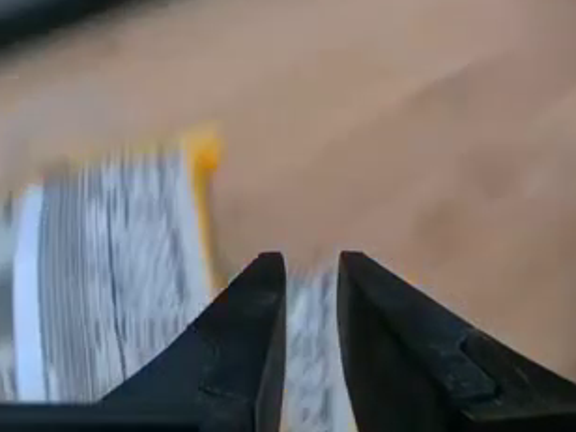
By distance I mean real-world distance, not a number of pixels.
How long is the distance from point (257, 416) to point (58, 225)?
0.525 feet

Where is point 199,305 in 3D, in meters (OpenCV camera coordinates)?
(-0.028, 0.028, 0.191)

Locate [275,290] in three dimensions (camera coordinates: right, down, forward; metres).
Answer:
(-0.002, 0.011, 0.089)

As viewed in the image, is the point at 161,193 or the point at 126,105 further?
the point at 126,105

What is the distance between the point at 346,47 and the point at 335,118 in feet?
0.150

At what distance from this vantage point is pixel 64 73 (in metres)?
0.306

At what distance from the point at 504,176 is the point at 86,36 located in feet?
0.844

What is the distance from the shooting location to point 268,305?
0.083m

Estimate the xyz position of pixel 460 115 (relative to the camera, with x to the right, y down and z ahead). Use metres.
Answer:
(0.106, -0.062, 0.374)

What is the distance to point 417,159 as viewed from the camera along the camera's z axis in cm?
36.0

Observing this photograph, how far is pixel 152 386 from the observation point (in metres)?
0.062

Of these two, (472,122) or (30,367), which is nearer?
(30,367)

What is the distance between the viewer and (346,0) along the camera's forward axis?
0.363 metres

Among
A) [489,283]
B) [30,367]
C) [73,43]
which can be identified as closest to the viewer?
[30,367]

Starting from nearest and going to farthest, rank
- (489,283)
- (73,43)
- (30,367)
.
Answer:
(30,367)
(73,43)
(489,283)

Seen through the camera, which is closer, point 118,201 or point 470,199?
point 118,201

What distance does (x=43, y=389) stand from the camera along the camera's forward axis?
184mm

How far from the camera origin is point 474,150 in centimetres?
37.3

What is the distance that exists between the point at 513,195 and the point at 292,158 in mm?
142

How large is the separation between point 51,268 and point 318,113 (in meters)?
0.193

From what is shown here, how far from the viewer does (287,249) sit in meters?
0.327

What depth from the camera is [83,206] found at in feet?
0.668

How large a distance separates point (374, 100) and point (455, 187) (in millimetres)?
71
